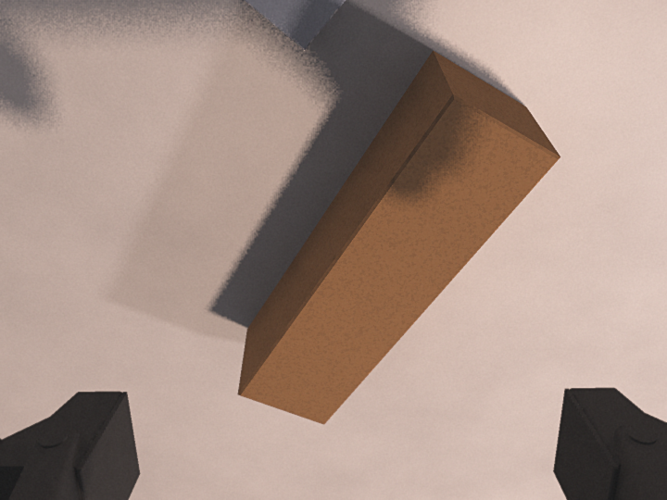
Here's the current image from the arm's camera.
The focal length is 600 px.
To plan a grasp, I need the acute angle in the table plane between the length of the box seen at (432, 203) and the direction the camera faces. ~31°.
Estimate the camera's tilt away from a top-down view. ~36°.
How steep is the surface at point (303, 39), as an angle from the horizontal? ~1°.
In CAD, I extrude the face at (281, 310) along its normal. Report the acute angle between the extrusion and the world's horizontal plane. ~0°.
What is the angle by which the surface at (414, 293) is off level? ~0°.
